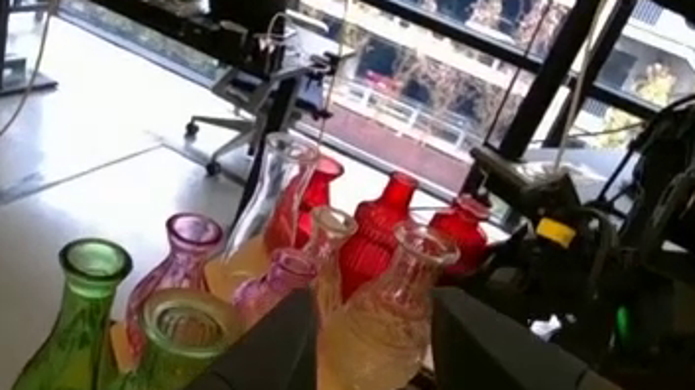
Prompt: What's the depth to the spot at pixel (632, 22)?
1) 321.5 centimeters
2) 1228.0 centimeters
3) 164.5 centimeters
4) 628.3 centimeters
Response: 1

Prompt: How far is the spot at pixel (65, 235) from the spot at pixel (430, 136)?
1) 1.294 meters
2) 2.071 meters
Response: 2

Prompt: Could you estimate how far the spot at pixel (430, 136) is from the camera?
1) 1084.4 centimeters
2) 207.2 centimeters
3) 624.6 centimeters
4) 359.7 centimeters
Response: 4

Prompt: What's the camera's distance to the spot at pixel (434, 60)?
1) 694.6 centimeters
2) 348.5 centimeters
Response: 2

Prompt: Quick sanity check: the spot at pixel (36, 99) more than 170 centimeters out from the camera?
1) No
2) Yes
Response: 2

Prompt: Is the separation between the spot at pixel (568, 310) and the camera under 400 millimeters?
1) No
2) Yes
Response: 1

